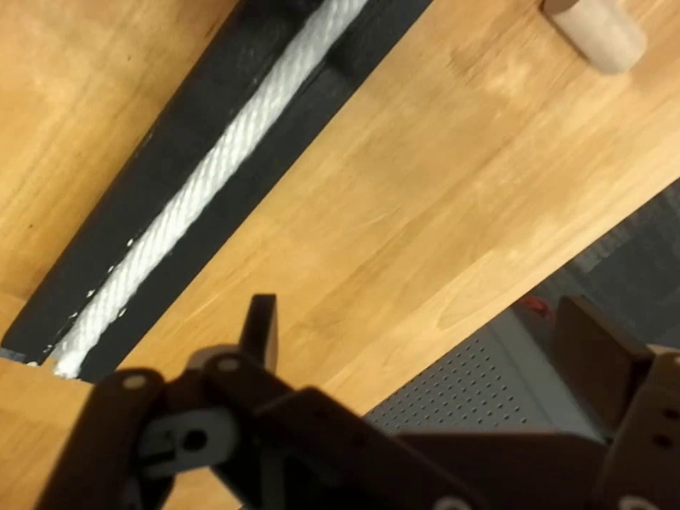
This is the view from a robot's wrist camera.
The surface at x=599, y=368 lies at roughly 13.8 centimetres from the camera.
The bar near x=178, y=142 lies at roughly 25.6 centimetres from the camera.
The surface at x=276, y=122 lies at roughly 26.0 centimetres from the camera.
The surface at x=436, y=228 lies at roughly 39.6 centimetres from the camera.
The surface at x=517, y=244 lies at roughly 42.4 centimetres from the camera.
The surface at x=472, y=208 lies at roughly 39.2 centimetres from the camera.
